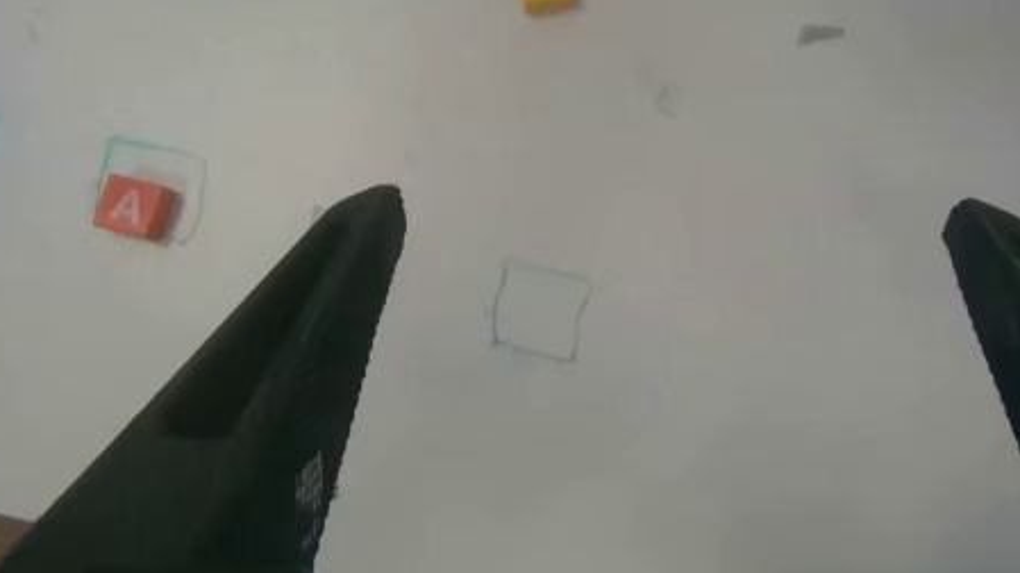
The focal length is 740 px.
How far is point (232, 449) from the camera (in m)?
0.079
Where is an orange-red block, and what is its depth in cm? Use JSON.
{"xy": [135, 208], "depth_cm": 39.4}
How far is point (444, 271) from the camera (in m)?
0.415
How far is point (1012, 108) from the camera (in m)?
0.445
